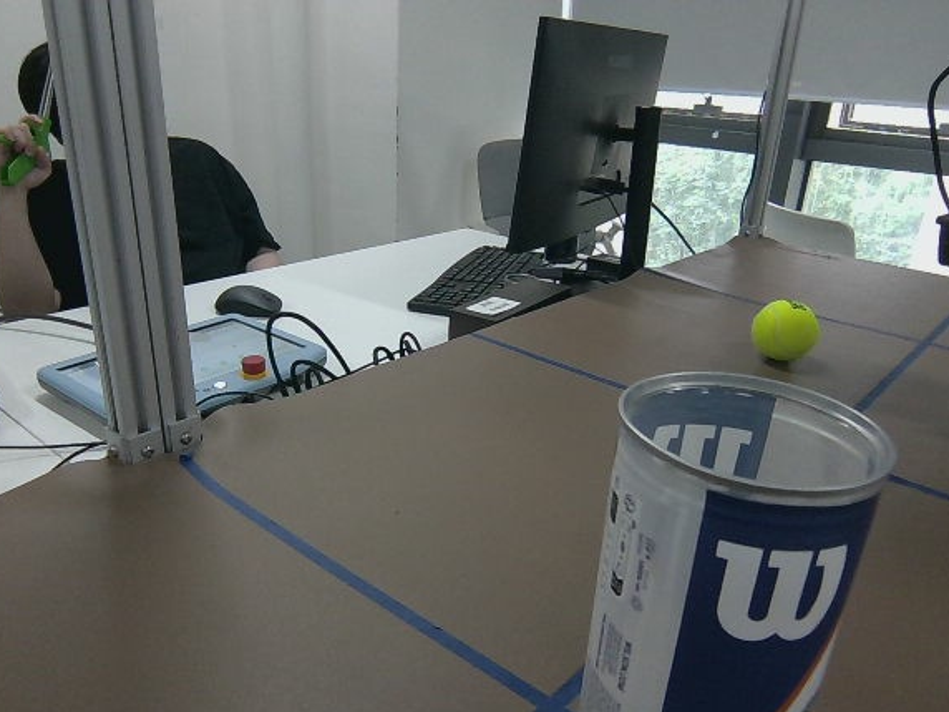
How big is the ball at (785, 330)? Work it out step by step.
True size ~ 6.7 cm
Opposite edges: (771, 302), (799, 357)
Size in pixels = sqrt((799 - 771)**2 + (357 - 302)**2) = 62 px
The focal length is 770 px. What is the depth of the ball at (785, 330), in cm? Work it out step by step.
Distance = focal length * true size / size in pixels = 770 * 6.7 / 62 = 83.2 cm
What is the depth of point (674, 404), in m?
0.255
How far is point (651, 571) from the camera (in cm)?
22.1
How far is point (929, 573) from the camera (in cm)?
51.5
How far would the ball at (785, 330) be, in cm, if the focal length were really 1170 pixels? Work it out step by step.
Distance = focal length * true size / size in pixels = 1170 * 6.7 / 62 = 126.4 cm
